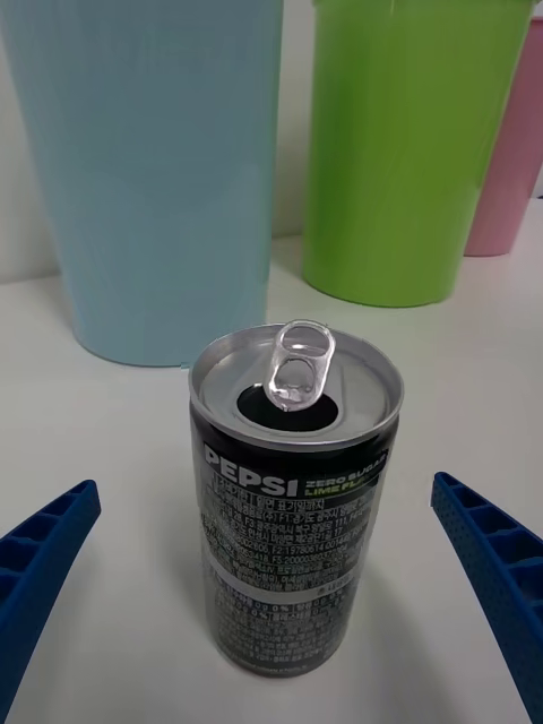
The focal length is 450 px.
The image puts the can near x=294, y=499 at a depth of 97 mm.
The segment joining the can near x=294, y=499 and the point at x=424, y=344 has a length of 263 mm.
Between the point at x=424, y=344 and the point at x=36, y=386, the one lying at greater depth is the point at x=424, y=344.
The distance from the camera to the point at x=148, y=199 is 235 mm.
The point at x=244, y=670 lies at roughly 142 mm from the camera.
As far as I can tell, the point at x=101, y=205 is 238 mm from the camera.
